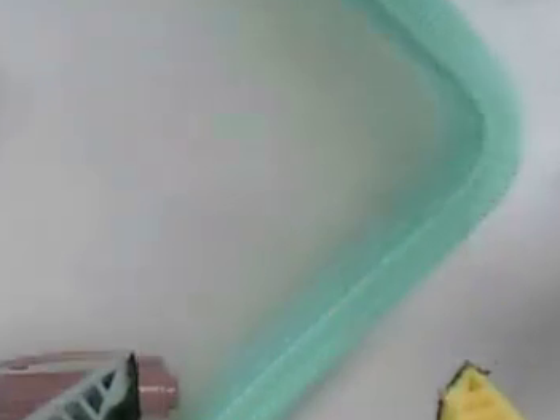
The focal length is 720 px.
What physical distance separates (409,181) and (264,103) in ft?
0.124

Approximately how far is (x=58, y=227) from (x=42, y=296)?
0.058 ft

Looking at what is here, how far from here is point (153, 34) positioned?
0.162m

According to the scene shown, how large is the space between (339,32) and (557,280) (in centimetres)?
7.6

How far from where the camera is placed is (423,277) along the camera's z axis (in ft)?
0.571

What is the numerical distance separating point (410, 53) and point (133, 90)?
62 mm

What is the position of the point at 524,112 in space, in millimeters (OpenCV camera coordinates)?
(53, -21, 170)

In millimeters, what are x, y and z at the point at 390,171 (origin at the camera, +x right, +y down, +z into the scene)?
(25, -9, 170)

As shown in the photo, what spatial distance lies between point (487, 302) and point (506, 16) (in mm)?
64

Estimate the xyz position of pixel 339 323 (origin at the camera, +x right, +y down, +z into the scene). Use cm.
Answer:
(1.4, 2.7, 17.4)

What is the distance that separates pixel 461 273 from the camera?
0.174 m

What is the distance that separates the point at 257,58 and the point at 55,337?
0.082 meters

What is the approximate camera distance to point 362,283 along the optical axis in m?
0.173

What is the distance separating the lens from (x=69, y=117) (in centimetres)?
16.3

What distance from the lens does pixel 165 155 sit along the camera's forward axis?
16.6cm

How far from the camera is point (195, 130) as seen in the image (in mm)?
166

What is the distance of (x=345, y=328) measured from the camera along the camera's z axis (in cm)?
17.4

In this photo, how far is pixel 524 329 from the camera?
0.177 meters
